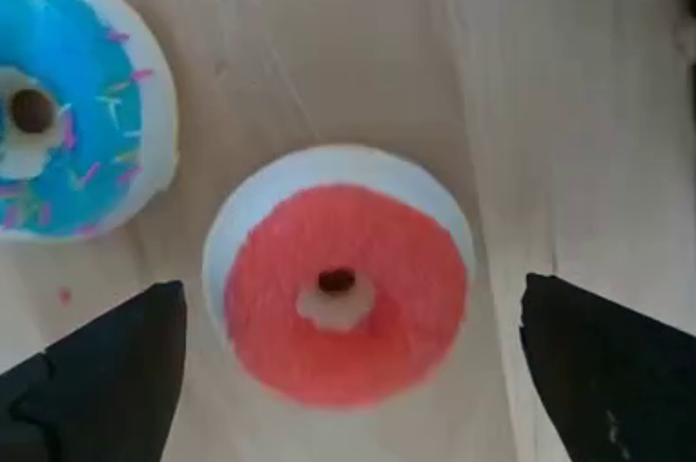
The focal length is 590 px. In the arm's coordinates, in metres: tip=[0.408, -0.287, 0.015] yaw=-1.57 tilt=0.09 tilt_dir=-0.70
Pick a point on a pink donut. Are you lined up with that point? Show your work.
Pink donut: pixel (341, 299)
Where the gripper would land: (348, 292)
Gap right in the image ≈ -0.002 m
Gap up in the image ≈ -0.001 m
Image right, in the arm's axes = (cos(yaw), sin(yaw)) = (cos(-1.57), sin(-1.57)) = (0.001, -1.000)
Image up, in the arm's axes = (-sin(yaw), cos(yaw)) = (1.000, 0.001)
Move = gap right · image right + gap up · image up = -0.002 · (0.001, -1.000) + (-0.001) · (1.000, 0.001) = (-0.001, 0.002) m
Goal = tip + move = (0.408, -0.287) + (-0.001, 0.002) = (0.407, -0.285) m
Distance to move = √((-0.001)² + 0.002²) = 0.002 m
Lined up (within 0.02 m)? 0.002 < 0.02, so yes
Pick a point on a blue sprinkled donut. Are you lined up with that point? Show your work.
Blue sprinkled donut: pixel (20, 93)
Where the gripper would land: (348, 292)
Gap right in the image ≈ -0.057 m
Gap up in the image ≈ 0.037 m
Image right, in the arm's axes = (cos(yaw), sin(yaw)) = (cos(-1.57), sin(-1.57)) = (0.001, -1.000)
Image up, in the arm's axes = (-sin(yaw), cos(yaw)) = (1.000, 0.001)
Move = gap right · image right + gap up · image up = -0.057 · (0.001, -1.000) + 0.037 · (1.000, 0.001) = (0.037, 0.057) m
Goal = tip + move = (0.408, -0.287) + (0.037, 0.057) = (0.445, -0.230) m
Distance to move = √(0.037² + 0.057²) = 0.068 m
Lined up (within 0.02 m)? 0.068 ≥ 0.02, so no
